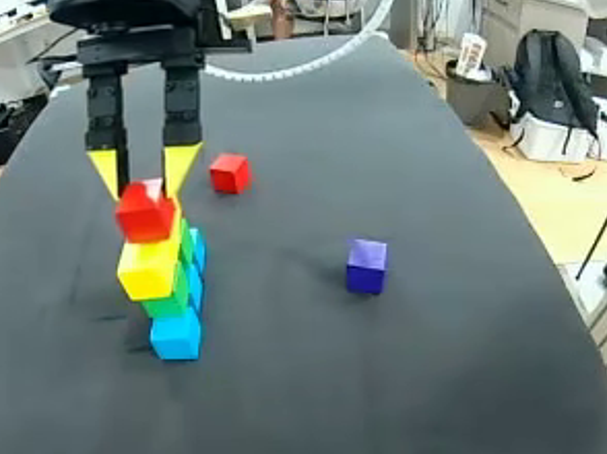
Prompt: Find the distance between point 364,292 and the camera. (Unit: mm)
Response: ~358 mm

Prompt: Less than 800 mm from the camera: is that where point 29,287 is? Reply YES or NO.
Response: YES

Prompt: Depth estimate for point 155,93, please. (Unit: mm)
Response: ~690 mm

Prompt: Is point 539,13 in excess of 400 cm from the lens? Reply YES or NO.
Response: NO

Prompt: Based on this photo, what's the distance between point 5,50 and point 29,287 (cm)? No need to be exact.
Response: ~320 cm

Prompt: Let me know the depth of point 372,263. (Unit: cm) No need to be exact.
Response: ~34 cm

